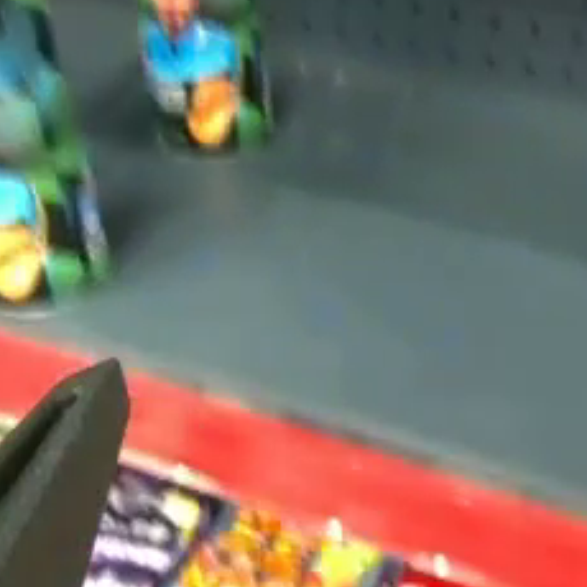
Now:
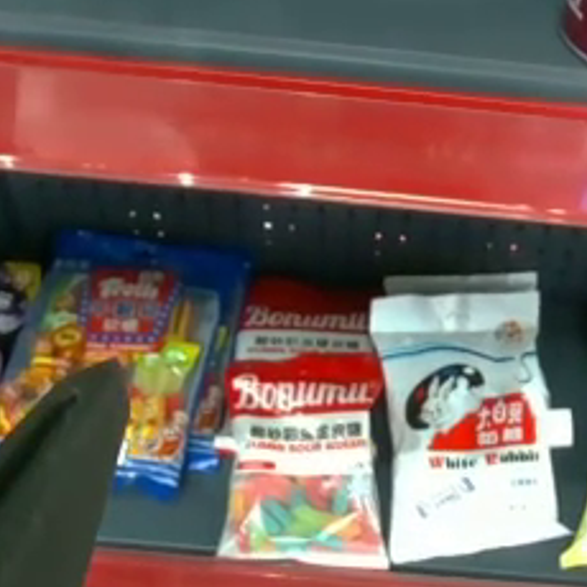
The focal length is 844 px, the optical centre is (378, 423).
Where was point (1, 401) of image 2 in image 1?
[199, 558]
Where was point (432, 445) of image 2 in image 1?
out of view
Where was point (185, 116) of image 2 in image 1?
[412, 513]
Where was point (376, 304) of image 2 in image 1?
hidden
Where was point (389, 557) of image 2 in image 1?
out of view
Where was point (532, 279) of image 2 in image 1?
out of view
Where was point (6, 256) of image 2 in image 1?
hidden
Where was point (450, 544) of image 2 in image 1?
out of view
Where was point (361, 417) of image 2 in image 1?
out of view
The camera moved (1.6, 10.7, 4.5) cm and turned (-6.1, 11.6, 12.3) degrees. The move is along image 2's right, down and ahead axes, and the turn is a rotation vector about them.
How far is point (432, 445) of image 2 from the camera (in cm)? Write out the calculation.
In image 1: out of view, so can't triangulate
Depth ≈ 65.1 cm
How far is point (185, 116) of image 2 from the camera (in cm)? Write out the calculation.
In image 1: (412, 513)
Lens distortion: small
Corrected for the turn = (412, 513) rotated by (6.1, -11.6, -12.3) degrees = (250, 433)
Parallax in y = 433 - 116 = 317 px
Pixels from centre = 433 - 423 = 10 px
Depth = (focal length * move down - pixels from centre * move ahead) / parallax = (844 * 10.7 - 10 * 4.5) / 317 = (9030.8 - 45) / 317 = 8985.8 / 317 = 28.3 cm
